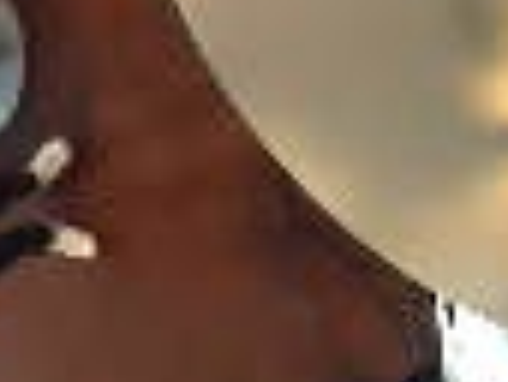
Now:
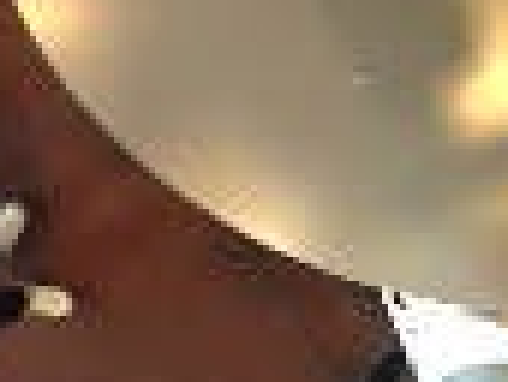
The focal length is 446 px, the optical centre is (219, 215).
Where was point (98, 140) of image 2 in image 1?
[160, 98]
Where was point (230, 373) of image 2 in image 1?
[235, 350]
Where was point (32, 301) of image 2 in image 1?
[57, 240]
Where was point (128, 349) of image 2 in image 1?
[141, 306]
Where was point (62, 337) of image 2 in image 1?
[77, 281]
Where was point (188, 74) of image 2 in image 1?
[316, 57]
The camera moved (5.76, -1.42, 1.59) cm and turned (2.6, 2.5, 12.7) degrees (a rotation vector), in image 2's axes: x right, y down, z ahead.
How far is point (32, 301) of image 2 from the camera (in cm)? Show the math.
Same point in image 1: (57, 240)
Lens distortion: too large to triangulate
Estimated depth ≈ 143.4 cm
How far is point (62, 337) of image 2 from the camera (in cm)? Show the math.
Same point in image 1: (77, 281)
Lens distortion: too large to triangulate
Estimated depth ≈ 152.6 cm
